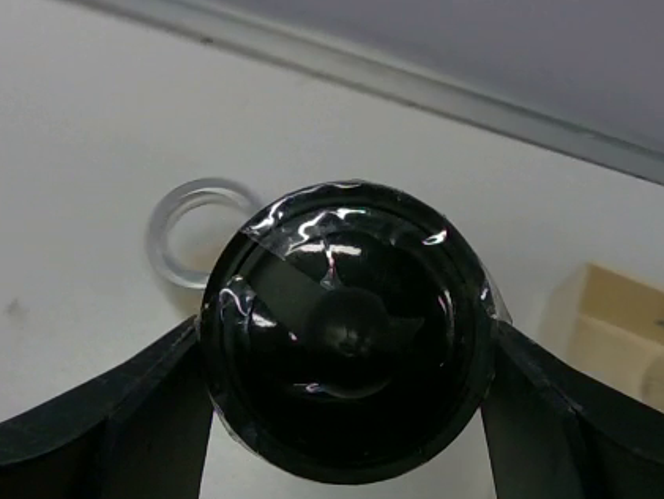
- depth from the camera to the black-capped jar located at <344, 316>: 12.3 cm
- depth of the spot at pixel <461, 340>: 12.5 cm
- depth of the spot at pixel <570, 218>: 48.1 cm
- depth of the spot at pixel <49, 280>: 44.4 cm
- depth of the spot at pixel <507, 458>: 11.7 cm
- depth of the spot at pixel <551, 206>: 48.5 cm
